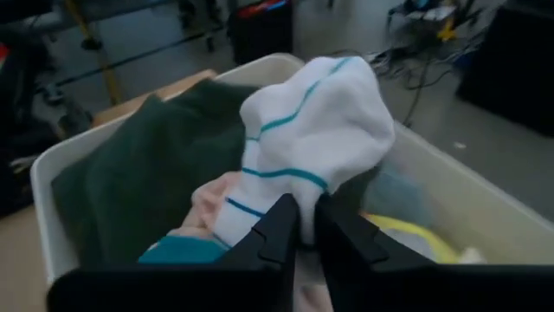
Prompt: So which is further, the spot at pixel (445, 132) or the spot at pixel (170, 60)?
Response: The spot at pixel (170, 60)

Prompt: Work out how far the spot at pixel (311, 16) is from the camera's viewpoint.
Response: 2.87 meters

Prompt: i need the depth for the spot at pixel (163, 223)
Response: 0.23 meters

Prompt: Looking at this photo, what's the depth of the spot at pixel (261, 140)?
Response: 0.12 meters

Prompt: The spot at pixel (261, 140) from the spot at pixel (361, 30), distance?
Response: 2.88 meters

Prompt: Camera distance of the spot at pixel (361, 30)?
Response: 2.62 meters

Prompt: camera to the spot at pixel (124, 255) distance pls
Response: 0.22 meters

